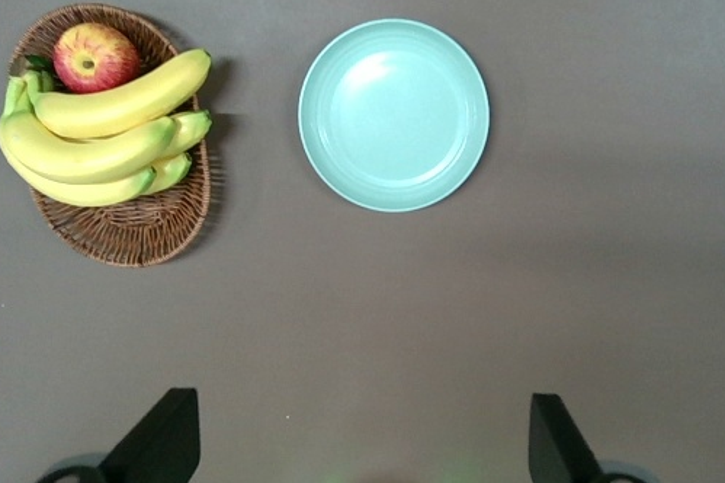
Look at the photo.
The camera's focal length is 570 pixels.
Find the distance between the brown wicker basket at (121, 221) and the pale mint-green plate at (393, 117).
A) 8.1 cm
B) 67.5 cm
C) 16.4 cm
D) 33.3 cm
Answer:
D) 33.3 cm
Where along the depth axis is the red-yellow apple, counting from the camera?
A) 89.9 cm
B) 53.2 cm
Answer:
B) 53.2 cm
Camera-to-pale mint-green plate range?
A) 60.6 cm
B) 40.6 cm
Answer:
A) 60.6 cm
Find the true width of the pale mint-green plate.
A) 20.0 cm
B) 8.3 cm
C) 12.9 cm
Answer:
A) 20.0 cm
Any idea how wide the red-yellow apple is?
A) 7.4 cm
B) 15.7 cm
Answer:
A) 7.4 cm
